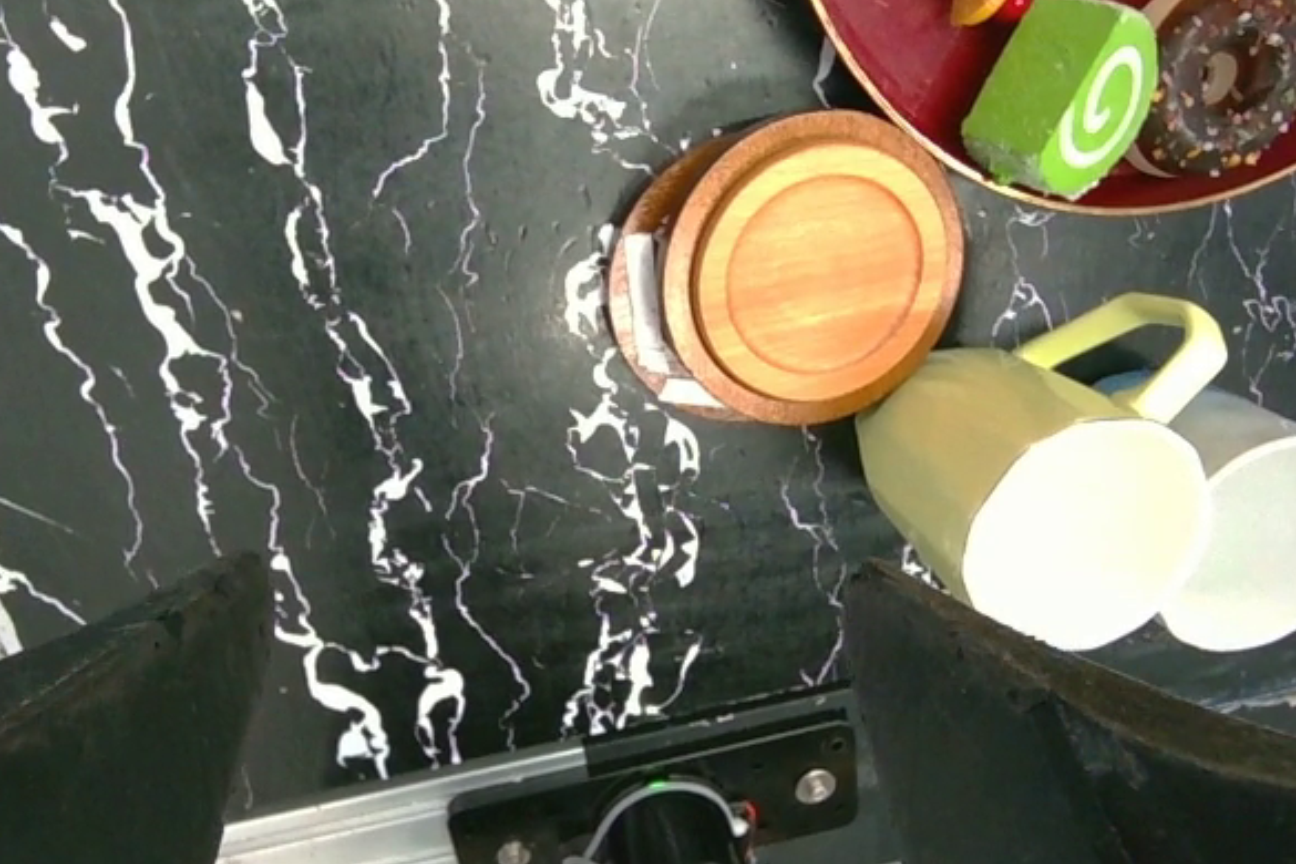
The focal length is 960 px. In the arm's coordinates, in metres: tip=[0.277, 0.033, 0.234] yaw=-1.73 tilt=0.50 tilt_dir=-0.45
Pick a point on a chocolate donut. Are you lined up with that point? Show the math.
Chocolate donut: pixel (1241, 69)
Going straight down, the gripper lands at: (467, 270)
Gap right in the image ≈ 0.266 m
Gap up in the image ≈ 0.071 m
Image right, in the arm's axes = (cos(yaw), sin(yaw)) = (cos(-1.73), sin(-1.73)) = (-0.159, -0.987)
Image up, in the arm's axes = (-sin(yaw), cos(yaw)) = (0.987, -0.159)
Move = gap right · image right + gap up · image up = 0.266 · (-0.159, -0.987) + 0.071 · (0.987, -0.159) = (0.028, -0.274) m
New position = tip + move = (0.277, 0.033) + (0.028, -0.274) = (0.305, -0.241) m
Length of the move = √(0.028² + (-0.274)²) = 0.275 m
Lined up (within 0.02 m)? 0.275 ≥ 0.02, so no
